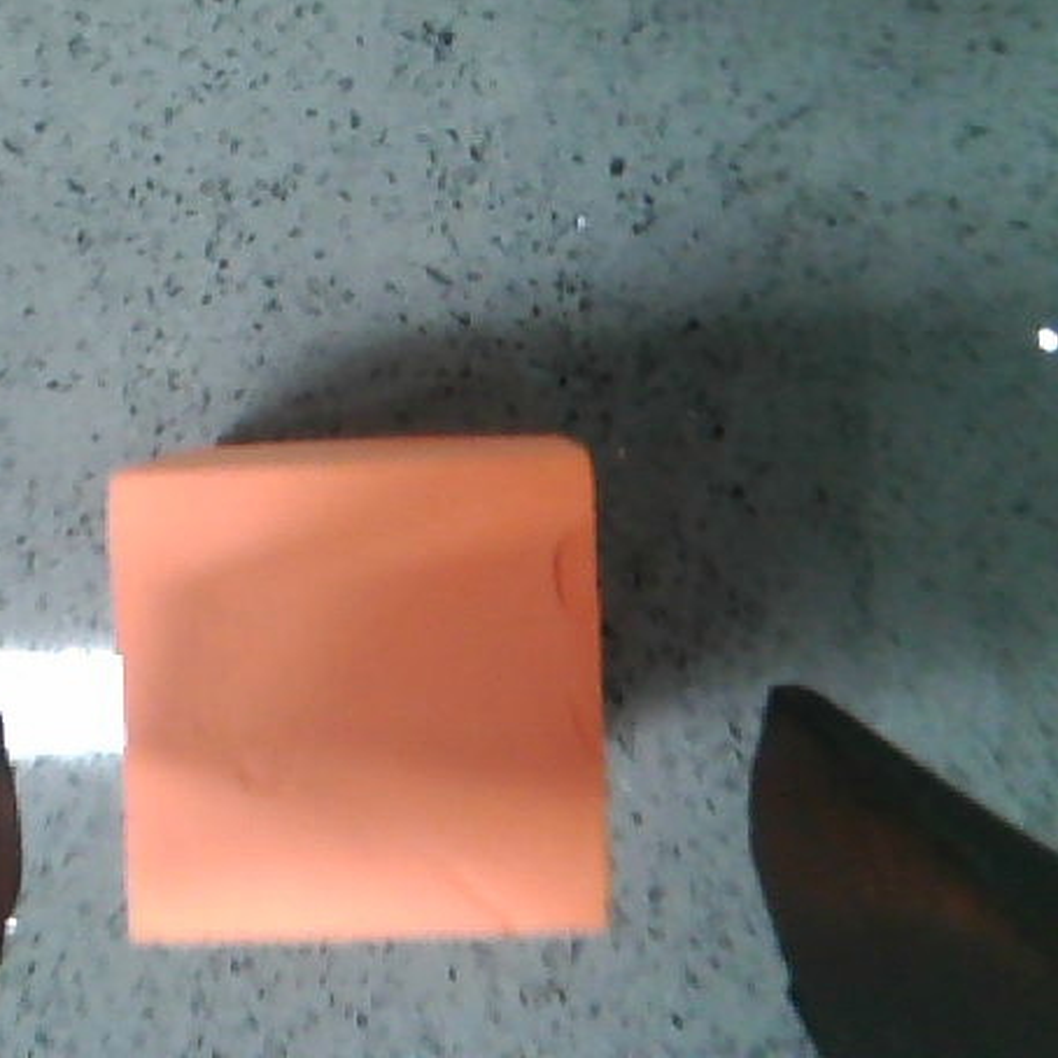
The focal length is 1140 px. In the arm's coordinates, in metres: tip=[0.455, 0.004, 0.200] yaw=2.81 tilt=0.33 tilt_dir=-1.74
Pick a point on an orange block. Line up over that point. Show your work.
Orange block: pixel (355, 621)
Going straight down, the gripper lands at: (421, 716)
Offset right in the image ≈ -0.007 m
Offset up in the image ≈ 0.012 m
Image right, in the arm's axes = (cos(yaw), sin(yaw)) = (cos(2.81), sin(2.81)) = (-0.946, 0.326)
Image up, in the arm's axes = (-sin(yaw), cos(yaw)) = (-0.326, -0.946)
Move = offset right * image right + offset up * image up = -0.007 * (-0.946, 0.326) + 0.012 * (-0.326, -0.946) = (0.003, -0.014) m
New position = tip + move = (0.455, 0.004) + (0.003, -0.014) = (0.458, -0.010) m
Distance to move = sqrt(0.003^2 + (-0.014)^2) = 0.014 m
Already lined up (within 0.02 m)? 0.014 < 0.02, so yes
